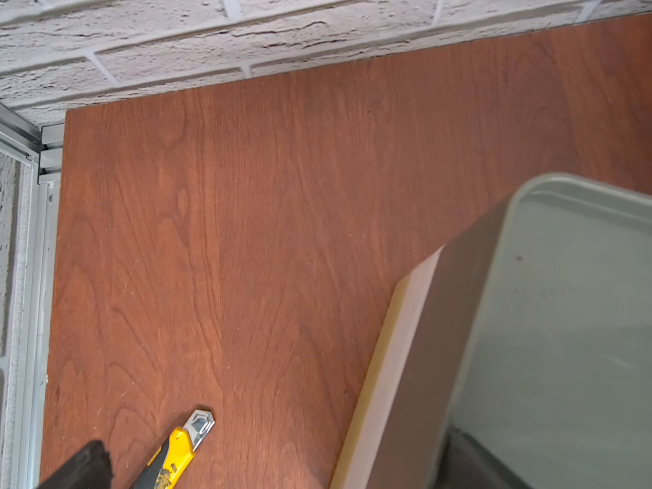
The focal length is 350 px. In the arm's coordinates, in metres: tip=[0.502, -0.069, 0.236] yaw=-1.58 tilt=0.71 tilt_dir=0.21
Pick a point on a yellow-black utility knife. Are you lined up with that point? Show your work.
Yellow-black utility knife: at (163, 473)
Going straight down, the gripper lands at: (326, 369)
Offset right in the picture ≈ -0.143 m
Offset up in the picture ≈ -0.082 m
Picture right, in the arm's axes = (cos(yaw), sin(yaw)) = (cos(-1.58), sin(-1.58)) = (-0.009, -1.000)
Picture up, in the arm's axes = (-sin(yaw), cos(yaw)) = (1.000, -0.009)
Move = offset right * picture right + offset up * picture up = -0.143 * (-0.009, -1.000) + (-0.082) * (1.000, -0.009) = (-0.081, 0.144) m
Target = tip + move = (0.502, -0.069) + (-0.081, 0.144) = (0.421, 0.075) m
Distance to move = sqrt((-0.081)^2 + 0.144^2) = 0.165 m
Lined up (within 0.02 m)? 0.165 >= 0.02, so no
